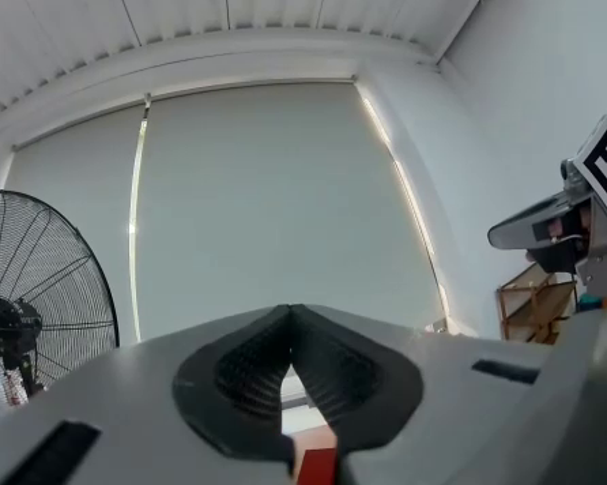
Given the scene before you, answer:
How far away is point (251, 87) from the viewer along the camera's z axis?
1290 millimetres

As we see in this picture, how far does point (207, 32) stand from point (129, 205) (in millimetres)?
1452

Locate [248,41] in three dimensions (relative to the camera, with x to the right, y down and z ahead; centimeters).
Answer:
(-39.0, -146.6, 104.4)

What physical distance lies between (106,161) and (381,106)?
209.2 centimetres

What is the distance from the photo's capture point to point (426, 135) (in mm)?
1233

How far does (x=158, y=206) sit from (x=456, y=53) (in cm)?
297.9

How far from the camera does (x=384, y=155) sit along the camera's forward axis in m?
1.36

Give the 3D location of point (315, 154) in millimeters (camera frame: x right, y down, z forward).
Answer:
(81, -568, 1254)

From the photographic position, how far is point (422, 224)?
4.279ft

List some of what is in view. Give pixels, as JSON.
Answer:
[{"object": "red book", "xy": [316, 478]}]

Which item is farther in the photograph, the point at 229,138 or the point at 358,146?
the point at 358,146

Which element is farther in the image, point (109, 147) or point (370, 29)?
point (370, 29)

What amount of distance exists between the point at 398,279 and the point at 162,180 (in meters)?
1.54

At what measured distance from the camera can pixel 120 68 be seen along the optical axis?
0.85m

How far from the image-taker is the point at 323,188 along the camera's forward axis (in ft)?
3.98

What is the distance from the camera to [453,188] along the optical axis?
1173 mm

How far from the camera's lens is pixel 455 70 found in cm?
140.0

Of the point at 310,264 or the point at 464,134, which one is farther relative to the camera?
the point at 464,134
